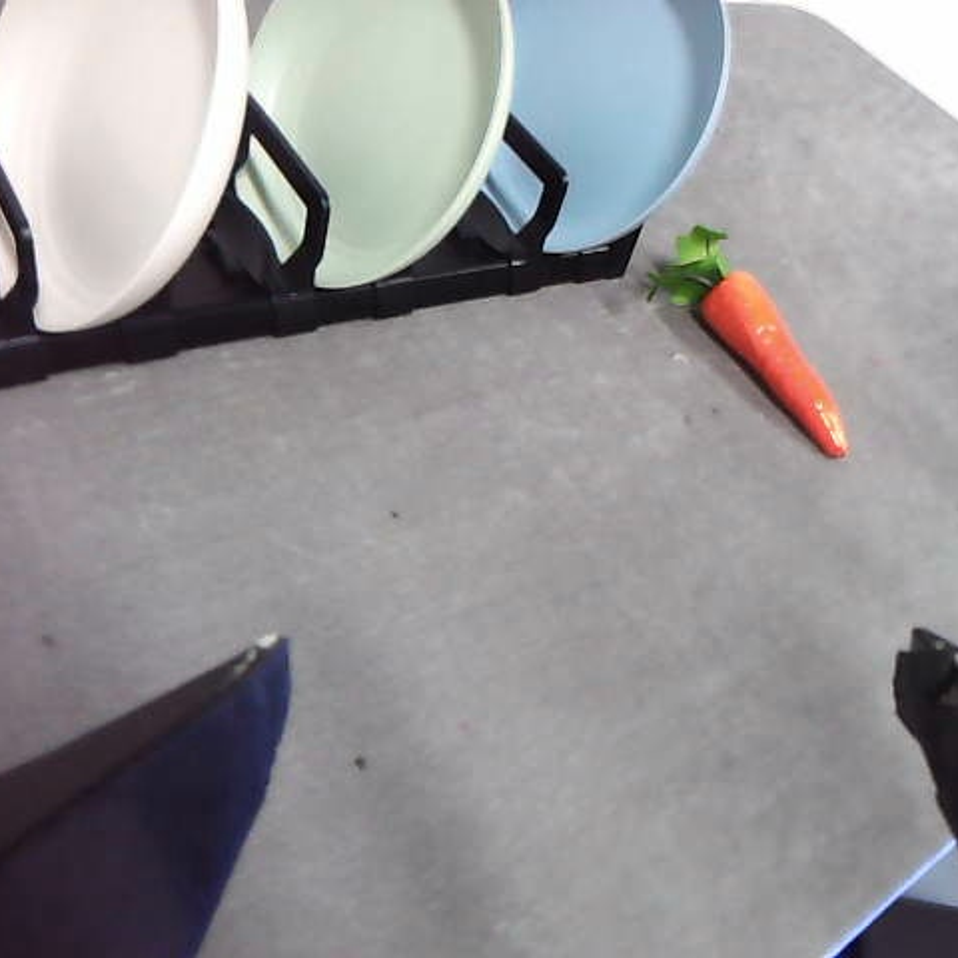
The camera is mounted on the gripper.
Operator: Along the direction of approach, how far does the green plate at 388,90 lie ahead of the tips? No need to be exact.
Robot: In the pointing direction, the distance still to close between the jaws and the green plate at 388,90 is 0.42 m.
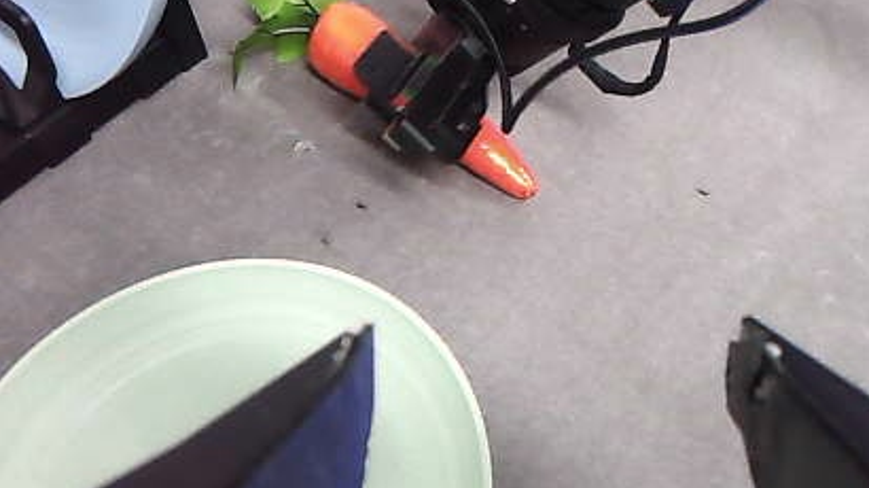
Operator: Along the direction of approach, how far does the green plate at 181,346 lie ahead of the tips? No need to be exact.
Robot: In the pointing direction, the distance still to close between the jaws and the green plate at 181,346 is 0.23 m.
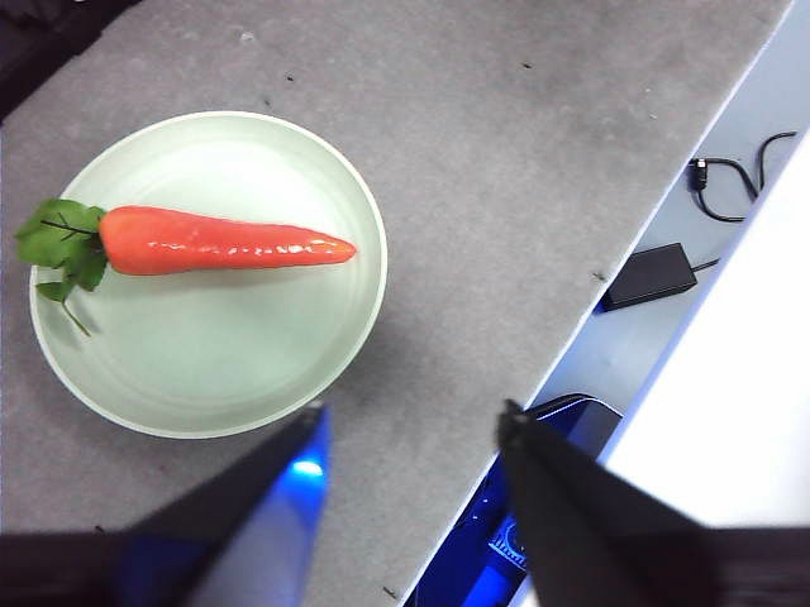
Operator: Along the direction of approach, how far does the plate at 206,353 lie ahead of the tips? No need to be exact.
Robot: In the pointing direction, the distance still to close between the jaws and the plate at 206,353 is 0.19 m.
